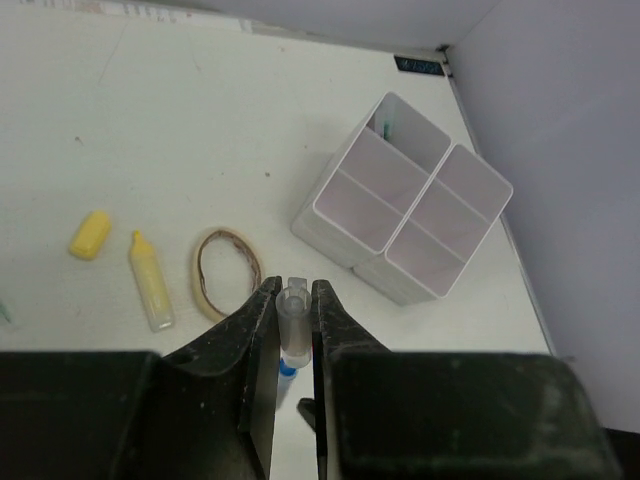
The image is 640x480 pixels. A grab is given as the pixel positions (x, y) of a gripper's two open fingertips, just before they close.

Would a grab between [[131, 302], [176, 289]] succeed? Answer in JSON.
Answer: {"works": true}

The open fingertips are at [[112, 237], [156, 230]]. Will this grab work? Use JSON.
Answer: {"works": false, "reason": "off_balance"}

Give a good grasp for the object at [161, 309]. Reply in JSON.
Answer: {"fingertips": [[125, 285], [172, 271]]}

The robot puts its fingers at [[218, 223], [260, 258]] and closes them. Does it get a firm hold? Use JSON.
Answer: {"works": false, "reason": "finger_hits_object"}

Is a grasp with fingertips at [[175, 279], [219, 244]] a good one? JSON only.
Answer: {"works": false, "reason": "slips"}

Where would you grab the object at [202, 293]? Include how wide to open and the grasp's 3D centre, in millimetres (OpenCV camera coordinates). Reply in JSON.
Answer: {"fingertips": [[190, 244], [267, 272]], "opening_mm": 89, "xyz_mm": [-90, 16, 430]}

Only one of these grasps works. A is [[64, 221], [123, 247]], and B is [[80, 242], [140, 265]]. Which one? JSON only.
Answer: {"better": "A", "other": "finger_hits_object"}

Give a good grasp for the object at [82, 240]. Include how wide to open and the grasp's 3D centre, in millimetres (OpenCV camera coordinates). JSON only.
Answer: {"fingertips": [[69, 227], [115, 247]], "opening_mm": 45, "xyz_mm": [-214, -6, 380]}

